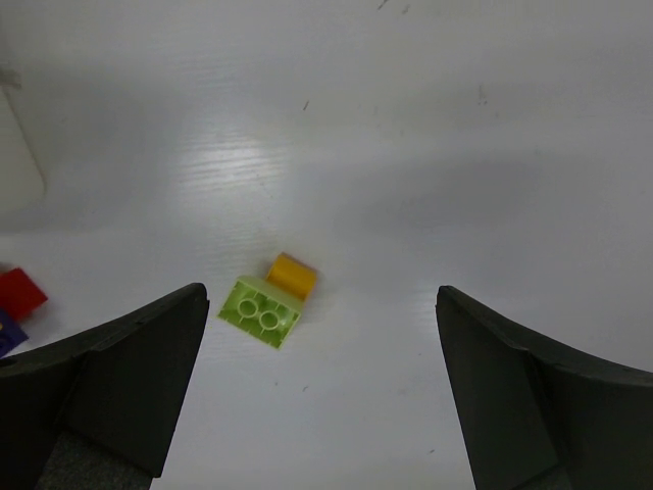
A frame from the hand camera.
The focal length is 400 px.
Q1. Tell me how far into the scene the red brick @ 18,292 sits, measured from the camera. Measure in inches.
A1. 11.3 in

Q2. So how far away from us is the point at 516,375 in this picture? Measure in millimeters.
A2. 82 mm

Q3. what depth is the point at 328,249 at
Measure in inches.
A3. 11.4 in

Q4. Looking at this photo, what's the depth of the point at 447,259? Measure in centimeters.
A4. 29.1 cm

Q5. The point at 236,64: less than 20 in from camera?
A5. yep

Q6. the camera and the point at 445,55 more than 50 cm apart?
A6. nope

